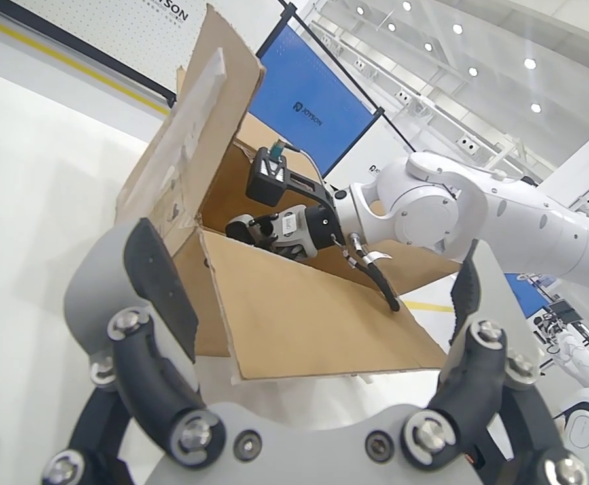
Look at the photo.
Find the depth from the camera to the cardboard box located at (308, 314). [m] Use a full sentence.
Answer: From where the picture was taken, the cardboard box located at (308, 314) is about 0.232 m away.
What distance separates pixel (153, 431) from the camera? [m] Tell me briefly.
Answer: The camera sees pixel (153, 431) at a depth of 0.068 m.
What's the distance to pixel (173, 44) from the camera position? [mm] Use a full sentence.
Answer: From the viewpoint of this photo, pixel (173, 44) is 2128 mm away.
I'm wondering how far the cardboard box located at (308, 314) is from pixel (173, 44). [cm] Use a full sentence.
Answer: As the crow flies, pixel (173, 44) to the cardboard box located at (308, 314) is 253.2 cm.
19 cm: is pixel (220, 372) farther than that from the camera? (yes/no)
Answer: Yes.
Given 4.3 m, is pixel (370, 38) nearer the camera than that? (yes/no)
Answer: No.
